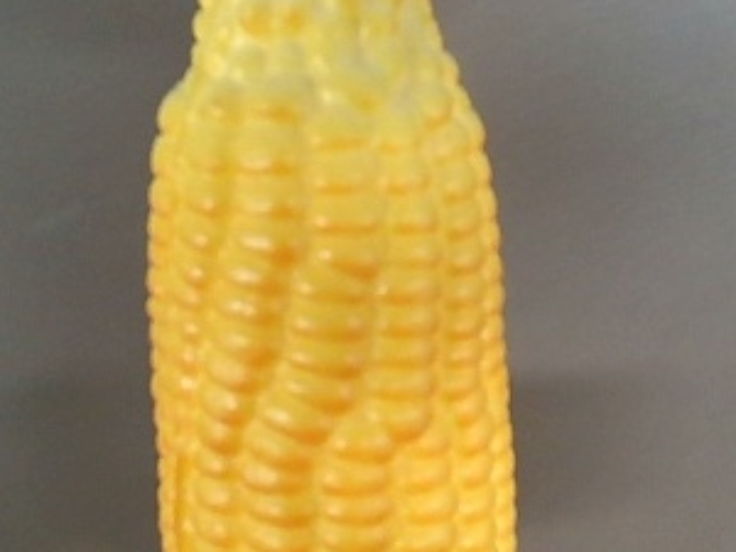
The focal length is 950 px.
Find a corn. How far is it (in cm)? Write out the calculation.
Location: (325, 271)
Edge pixels: (154, 332), (502, 311)
Size in pixels = √((502 − 154)² + (332 − 311)²) = 349 px
Actual size ≈ 4.2 cm
Depth = focal length × actual size / size in pixels = 950 × 4.2 / 349 = 11.4 cm
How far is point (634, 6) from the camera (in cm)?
15.7
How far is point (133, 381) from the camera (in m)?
0.19
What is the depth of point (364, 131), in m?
0.11
